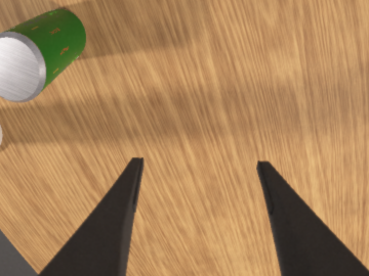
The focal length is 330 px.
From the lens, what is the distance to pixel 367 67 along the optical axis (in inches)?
14.28

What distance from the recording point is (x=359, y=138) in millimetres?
414

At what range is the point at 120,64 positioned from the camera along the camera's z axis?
0.38 metres

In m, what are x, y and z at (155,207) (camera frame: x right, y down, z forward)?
(-0.043, 0.104, 0.486)

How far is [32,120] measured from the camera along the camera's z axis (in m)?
0.42

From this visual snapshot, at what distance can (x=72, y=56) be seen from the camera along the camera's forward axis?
32.2 cm

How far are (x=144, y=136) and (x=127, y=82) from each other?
0.248 feet

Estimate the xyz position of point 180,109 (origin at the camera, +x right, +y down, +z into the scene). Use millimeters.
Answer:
(-4, -35, 402)

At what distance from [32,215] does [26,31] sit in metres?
0.36

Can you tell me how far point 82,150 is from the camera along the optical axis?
0.44m

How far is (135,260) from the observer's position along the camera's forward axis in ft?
1.81

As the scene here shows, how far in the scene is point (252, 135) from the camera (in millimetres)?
417
